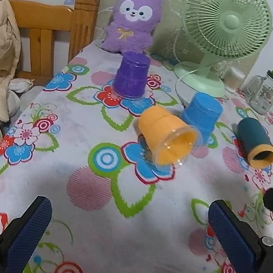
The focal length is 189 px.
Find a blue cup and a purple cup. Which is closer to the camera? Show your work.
Blue cup: pixel (202, 114), depth ≈ 27.9 cm
Purple cup: pixel (131, 79), depth ≈ 33.3 cm
Compare the depths: 27.9 < 33.3
Closer to the camera: blue cup
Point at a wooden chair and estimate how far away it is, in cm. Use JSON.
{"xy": [48, 25], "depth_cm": 49.3}
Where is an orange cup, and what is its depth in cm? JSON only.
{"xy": [165, 135], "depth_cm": 23.3}
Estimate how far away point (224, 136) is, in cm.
36.5
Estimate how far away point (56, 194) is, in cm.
20.8
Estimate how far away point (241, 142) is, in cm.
37.1
